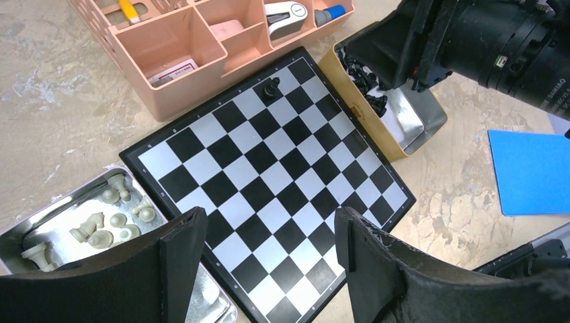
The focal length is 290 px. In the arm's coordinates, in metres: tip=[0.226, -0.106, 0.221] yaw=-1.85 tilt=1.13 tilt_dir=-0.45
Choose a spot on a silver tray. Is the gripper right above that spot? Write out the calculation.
Silver tray: at (46, 227)
Spot straight below the gripper: (222, 229)
Gap right in the image ≈ -0.166 m
Gap up in the image ≈ -0.001 m
Image right, in the arm's axes = (cos(yaw), sin(yaw)) = (cos(-1.85), sin(-1.85)) = (-0.276, -0.961)
Image up, in the arm's axes = (-sin(yaw), cos(yaw)) = (0.961, -0.276)
Move = gap right × image right + gap up × image up = -0.166 × (-0.276, -0.961) + (-0.001) × (0.961, -0.276) = (0.045, 0.160) m
Goal = tip + move = (0.226, -0.106) + (0.045, 0.160) = (0.271, 0.054) m
Length of the move = √(0.045² + 0.160²) = 0.166 m
Lined up (within 0.02 m)? 0.166 ≥ 0.02, so no
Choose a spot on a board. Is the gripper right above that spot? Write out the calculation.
Board: at (262, 159)
Spot straight below the gripper: (222, 229)
Gap right in the image ≈ 0.043 m
Gap up in the image ≈ 0.085 m
Image right, in the arm's axes = (cos(yaw), sin(yaw)) = (cos(-1.85), sin(-1.85)) = (-0.276, -0.961)
Image up, in the arm's axes = (-sin(yaw), cos(yaw)) = (0.961, -0.276)
Move = gap right × image right + gap up × image up = 0.043 × (-0.276, -0.961) + 0.085 × (0.961, -0.276) = (0.070, -0.065) m
Goal = tip + move = (0.226, -0.106) + (0.070, -0.065) = (0.296, -0.171) m
Length of the move = √(0.070² + (-0.065)²) = 0.096 m
Lined up (within 0.02 m)? 0.096 ≥ 0.02, so no
